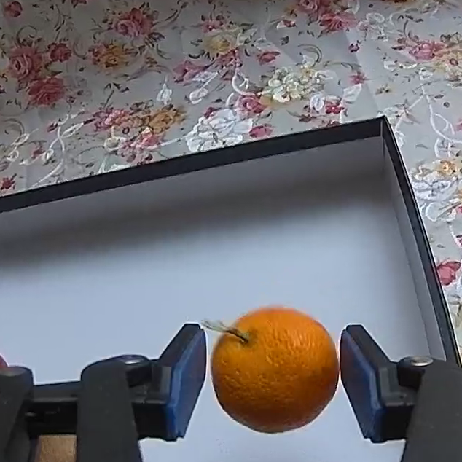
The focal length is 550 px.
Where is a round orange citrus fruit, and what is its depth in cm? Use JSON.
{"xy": [273, 364], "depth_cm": 11.5}
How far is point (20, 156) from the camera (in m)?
0.377
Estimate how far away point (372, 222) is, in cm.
27.3
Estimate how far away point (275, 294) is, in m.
0.259
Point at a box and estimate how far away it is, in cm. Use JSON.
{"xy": [67, 276], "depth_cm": 28.8}
